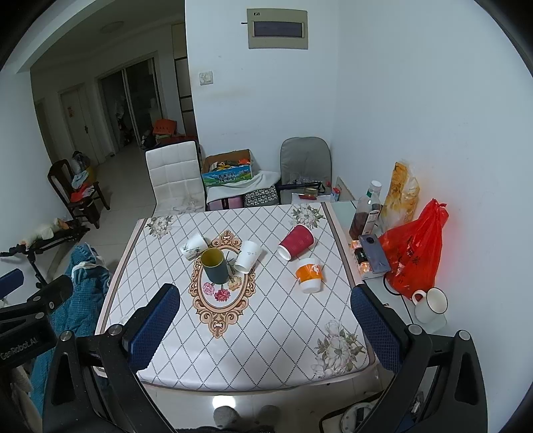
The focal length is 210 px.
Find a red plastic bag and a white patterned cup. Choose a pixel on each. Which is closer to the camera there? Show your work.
Red plastic bag: at (413, 253), depth ≈ 54.4 cm
White patterned cup: at (193, 246), depth ≈ 72.8 cm
Depths: 54.4 < 72.8
Answer: red plastic bag
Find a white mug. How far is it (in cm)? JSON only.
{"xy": [430, 305], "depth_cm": 49.2}
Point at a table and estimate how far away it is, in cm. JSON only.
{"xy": [260, 360], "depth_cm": 49.7}
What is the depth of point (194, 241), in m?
0.735
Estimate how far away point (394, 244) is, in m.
0.638
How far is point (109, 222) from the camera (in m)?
1.930
